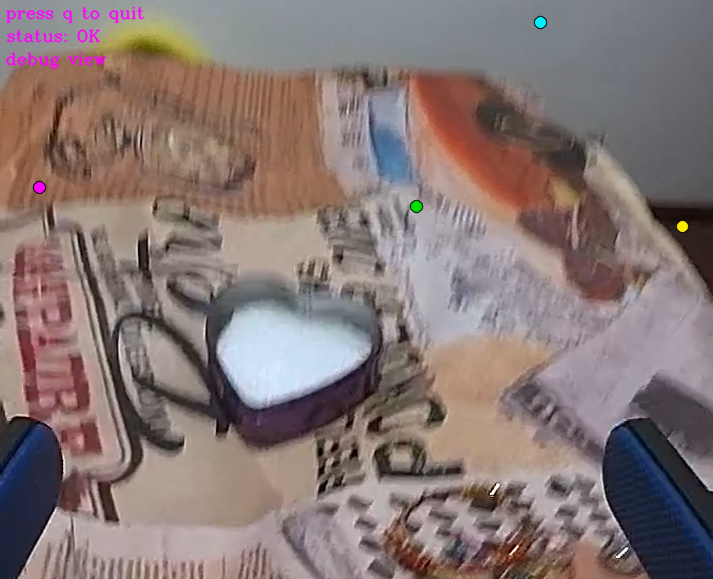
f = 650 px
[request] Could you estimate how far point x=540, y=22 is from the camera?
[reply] 1.537 m
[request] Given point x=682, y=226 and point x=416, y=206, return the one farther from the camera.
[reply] point x=682, y=226
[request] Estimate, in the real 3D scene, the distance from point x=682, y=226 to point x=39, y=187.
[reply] 2.046 m
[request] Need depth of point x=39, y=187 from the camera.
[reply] 0.549 m
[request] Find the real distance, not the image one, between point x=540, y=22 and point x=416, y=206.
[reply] 1.209 m
